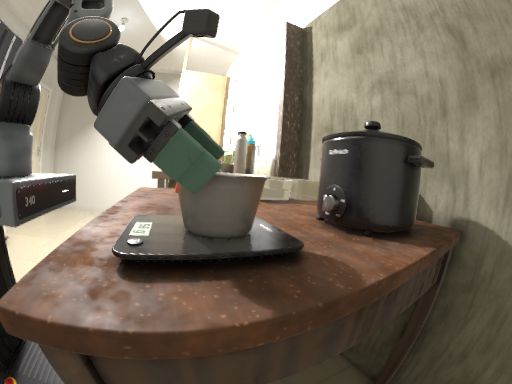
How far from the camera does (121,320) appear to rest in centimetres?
9.6

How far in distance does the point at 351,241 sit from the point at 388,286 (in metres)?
0.131

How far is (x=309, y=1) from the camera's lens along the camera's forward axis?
1.016 m

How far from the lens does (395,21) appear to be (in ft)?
1.650

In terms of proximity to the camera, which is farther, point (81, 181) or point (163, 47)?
point (81, 181)

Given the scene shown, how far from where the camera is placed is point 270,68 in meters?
1.274

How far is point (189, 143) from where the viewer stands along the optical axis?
0.163 metres

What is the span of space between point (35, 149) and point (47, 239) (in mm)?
1668

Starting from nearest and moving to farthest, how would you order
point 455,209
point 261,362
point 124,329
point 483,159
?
point 124,329
point 261,362
point 483,159
point 455,209

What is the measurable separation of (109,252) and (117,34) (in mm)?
234

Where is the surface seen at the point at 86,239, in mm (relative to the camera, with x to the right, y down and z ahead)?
(-222, 62, 204)

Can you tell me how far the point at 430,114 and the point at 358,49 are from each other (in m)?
0.485

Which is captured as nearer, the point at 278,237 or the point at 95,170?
the point at 278,237

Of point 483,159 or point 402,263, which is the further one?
point 483,159

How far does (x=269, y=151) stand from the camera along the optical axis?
1.261 metres

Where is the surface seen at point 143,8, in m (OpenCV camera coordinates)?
(-1.204, -1.964, 1.368)

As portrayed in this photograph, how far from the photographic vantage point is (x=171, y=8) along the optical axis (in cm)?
146.6

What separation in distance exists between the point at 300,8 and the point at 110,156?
3444mm

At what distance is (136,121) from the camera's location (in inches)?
5.37

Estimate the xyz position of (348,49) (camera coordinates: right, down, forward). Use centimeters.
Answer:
(44.9, -69.2, 77.5)

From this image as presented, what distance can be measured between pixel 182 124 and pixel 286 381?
3.152 ft

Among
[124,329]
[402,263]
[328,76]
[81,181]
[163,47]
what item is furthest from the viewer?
[81,181]

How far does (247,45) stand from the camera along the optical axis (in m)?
2.206
